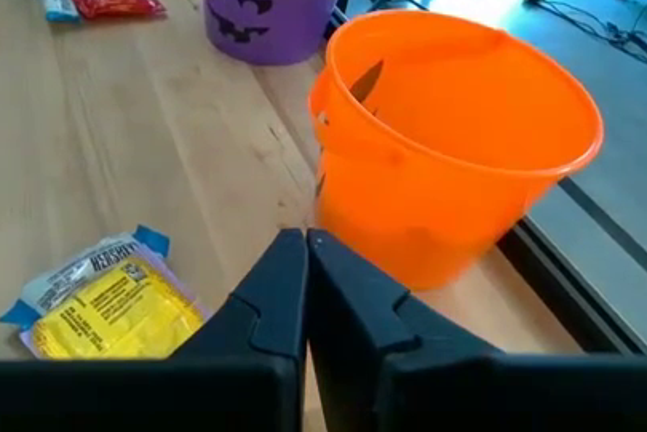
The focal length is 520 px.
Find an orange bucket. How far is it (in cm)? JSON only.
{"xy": [459, 122], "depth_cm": 35.1}
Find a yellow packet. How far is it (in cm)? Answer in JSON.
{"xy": [128, 316], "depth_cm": 24.8}
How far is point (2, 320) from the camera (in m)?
0.248
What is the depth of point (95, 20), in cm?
48.1
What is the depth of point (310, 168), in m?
0.378
